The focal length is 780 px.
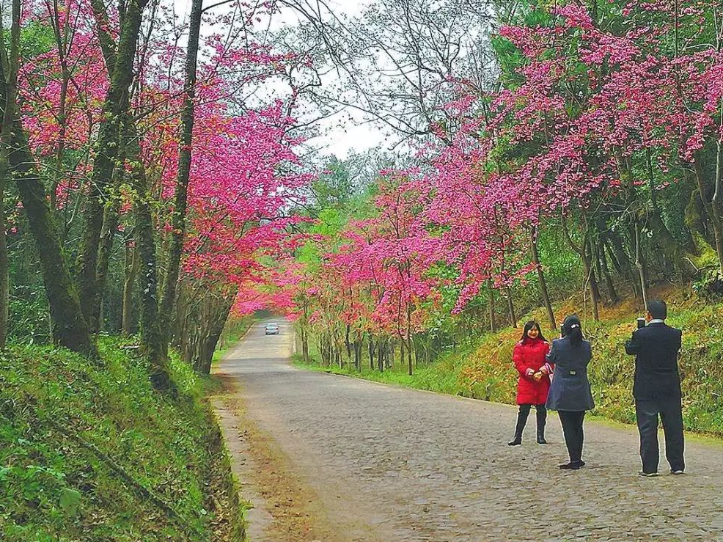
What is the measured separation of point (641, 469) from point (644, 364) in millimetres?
1263

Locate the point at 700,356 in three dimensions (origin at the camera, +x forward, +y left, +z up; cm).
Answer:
(1382, -599, -150)

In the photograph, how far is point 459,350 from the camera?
86.4ft

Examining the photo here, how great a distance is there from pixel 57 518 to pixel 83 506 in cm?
76

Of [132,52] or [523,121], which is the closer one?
[132,52]

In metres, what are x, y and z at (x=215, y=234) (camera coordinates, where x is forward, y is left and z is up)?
(22.87, 4.29, 1.07)

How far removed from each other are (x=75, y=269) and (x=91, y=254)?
387 millimetres

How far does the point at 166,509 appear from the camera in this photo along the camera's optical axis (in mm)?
6189

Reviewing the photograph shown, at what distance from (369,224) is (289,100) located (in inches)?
428

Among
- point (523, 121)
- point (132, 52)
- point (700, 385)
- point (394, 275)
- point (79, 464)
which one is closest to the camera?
point (79, 464)

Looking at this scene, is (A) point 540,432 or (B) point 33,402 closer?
(B) point 33,402

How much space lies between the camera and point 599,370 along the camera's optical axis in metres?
16.4

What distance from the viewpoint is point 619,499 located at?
7331mm

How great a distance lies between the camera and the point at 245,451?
38.6 feet

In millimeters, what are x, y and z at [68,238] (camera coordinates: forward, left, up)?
(24738, 9304, 1024)

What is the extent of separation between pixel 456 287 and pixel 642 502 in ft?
61.9

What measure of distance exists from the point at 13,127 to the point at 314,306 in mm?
35637

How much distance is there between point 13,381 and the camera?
6899mm

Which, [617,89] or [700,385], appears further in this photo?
[617,89]

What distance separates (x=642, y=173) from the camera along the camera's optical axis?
19255 millimetres

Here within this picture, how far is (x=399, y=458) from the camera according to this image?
10.3m

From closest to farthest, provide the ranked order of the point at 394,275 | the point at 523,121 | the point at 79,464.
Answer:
the point at 79,464 < the point at 523,121 < the point at 394,275

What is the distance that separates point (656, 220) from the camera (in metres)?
19.1
